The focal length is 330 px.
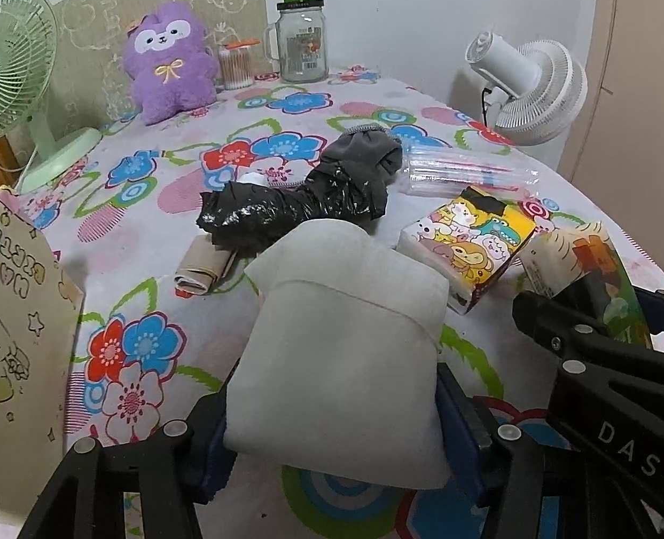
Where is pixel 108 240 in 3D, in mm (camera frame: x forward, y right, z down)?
(218, -179, -25)

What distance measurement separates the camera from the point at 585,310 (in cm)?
10.0

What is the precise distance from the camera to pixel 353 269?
4.46 inches

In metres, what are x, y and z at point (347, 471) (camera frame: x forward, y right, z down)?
(0.082, 0.004, 0.058)

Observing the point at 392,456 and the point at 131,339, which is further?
the point at 131,339

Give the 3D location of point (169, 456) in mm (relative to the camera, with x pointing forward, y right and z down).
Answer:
(62, -39, 44)

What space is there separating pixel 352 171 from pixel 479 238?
0.272 feet

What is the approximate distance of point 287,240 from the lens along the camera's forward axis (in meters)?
0.12

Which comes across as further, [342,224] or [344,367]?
[342,224]

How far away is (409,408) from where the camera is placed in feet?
0.30

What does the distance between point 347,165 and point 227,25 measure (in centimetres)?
50.6

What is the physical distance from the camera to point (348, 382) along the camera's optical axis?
90mm

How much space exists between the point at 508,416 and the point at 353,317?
8.7 cm

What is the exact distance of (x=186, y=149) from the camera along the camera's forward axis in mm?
319

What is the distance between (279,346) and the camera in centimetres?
9.1

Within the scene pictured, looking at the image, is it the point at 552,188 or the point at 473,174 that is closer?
the point at 473,174

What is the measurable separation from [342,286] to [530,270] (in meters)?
0.09

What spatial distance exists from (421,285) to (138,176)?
0.30 m

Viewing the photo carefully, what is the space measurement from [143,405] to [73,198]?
293 millimetres

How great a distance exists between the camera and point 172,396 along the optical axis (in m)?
0.13

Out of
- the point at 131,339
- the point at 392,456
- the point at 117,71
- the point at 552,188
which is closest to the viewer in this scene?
the point at 392,456

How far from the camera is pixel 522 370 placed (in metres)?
0.13

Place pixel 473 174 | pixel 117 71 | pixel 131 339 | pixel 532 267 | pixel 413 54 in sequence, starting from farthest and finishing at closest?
pixel 413 54, pixel 117 71, pixel 473 174, pixel 131 339, pixel 532 267
